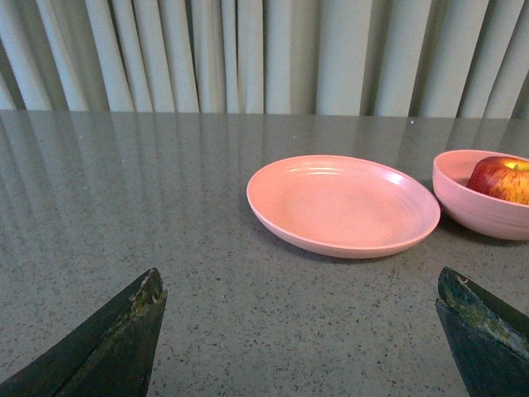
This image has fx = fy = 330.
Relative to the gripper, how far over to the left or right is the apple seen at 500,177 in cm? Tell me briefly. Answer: Something like 21.6 cm to the right.
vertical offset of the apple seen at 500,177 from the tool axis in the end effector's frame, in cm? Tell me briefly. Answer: You'd move 6.5 cm down.
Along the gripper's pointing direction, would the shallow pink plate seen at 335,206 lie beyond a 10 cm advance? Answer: Yes.
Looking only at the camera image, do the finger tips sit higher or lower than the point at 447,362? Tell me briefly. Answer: The finger tips are higher in the camera image.
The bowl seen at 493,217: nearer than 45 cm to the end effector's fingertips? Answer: Yes.
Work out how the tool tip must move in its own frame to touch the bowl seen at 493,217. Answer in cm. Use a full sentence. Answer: It's 19.0 cm to the right, 8.3 cm down and 16.2 cm forward in the gripper's frame.
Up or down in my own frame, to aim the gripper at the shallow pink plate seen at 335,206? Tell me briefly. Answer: Go down.
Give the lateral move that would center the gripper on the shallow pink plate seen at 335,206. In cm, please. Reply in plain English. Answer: Roughly 7.0 cm to the right for the shallow pink plate seen at 335,206.
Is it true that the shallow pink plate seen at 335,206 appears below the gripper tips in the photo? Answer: No.
